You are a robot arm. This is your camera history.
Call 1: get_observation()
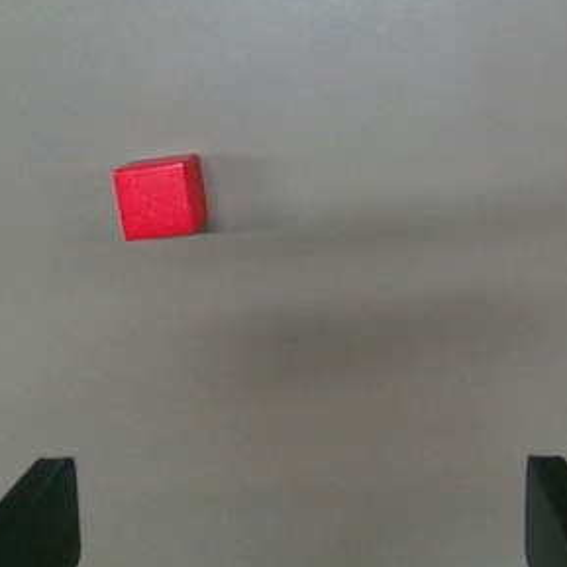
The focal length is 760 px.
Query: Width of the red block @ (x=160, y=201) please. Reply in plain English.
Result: Roughly 6 cm.
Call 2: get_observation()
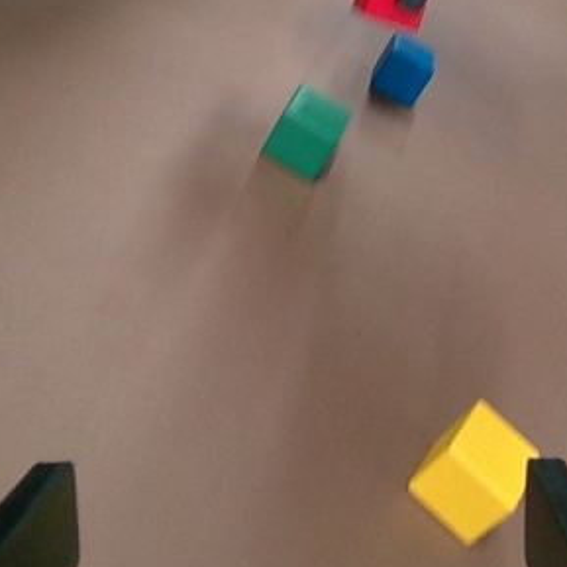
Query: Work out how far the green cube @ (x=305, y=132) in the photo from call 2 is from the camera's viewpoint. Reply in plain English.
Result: I'd say 59 cm.
